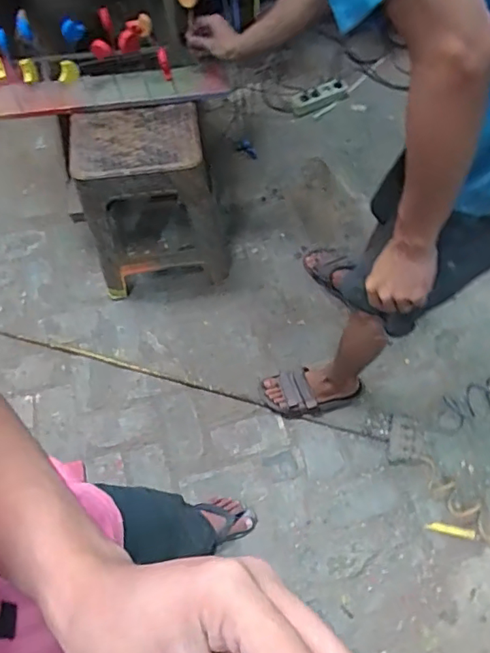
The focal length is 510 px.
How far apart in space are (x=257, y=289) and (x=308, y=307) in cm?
16.0

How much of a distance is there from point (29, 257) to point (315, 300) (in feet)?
2.949

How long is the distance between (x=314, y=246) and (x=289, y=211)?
169mm

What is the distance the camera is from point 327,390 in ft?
4.303

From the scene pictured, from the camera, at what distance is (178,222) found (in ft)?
5.432

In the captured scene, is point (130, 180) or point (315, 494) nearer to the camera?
point (130, 180)

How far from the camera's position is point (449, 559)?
1.248 m

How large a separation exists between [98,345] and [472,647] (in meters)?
1.205

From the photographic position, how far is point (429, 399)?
1.385m

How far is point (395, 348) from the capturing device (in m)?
1.450

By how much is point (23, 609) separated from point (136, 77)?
3.685 ft

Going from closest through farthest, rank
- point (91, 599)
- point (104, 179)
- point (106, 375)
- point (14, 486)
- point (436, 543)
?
point (91, 599)
point (14, 486)
point (104, 179)
point (436, 543)
point (106, 375)

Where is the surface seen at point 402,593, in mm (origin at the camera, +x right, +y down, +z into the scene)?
(377, 640, 1229)

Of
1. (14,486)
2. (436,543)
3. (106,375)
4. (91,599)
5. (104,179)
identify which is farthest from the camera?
(106,375)

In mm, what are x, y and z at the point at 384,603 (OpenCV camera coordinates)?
(333, 660, 1223)

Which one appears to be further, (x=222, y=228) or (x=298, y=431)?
(x=222, y=228)

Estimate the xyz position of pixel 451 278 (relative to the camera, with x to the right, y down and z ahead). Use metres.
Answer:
(0.321, -0.075, 0.796)

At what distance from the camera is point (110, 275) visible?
1.447m

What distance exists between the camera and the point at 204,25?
1.127 m

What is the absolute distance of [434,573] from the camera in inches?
48.79

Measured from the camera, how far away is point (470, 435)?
1341mm

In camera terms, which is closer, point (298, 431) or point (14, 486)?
point (14, 486)

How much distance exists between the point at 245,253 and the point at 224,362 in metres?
0.386
